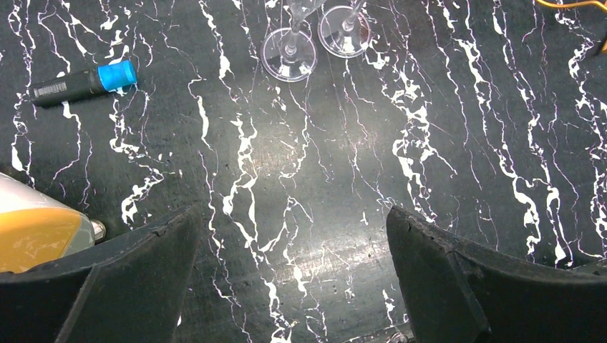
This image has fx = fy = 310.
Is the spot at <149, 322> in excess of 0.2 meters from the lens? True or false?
false
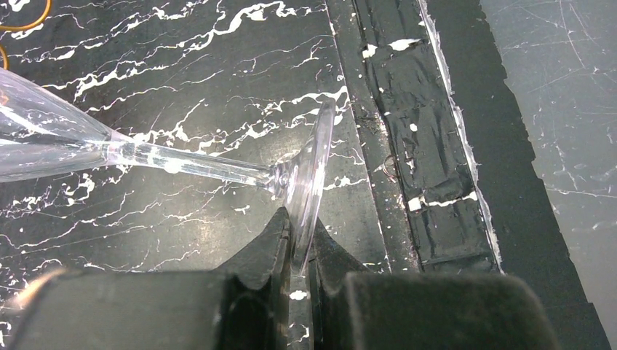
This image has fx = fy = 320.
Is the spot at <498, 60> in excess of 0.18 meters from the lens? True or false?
true
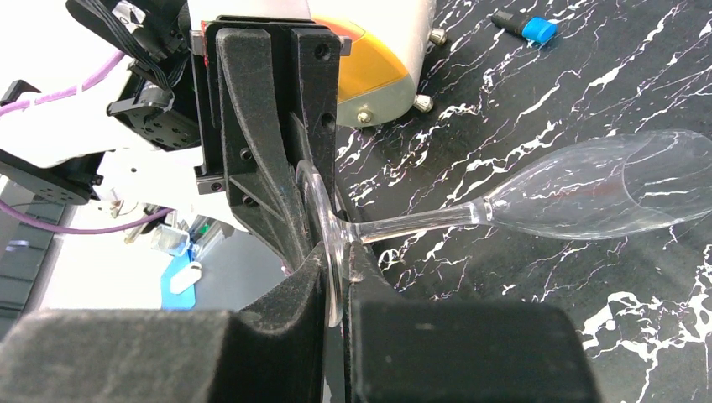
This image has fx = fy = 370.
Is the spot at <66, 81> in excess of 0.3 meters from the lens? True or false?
true
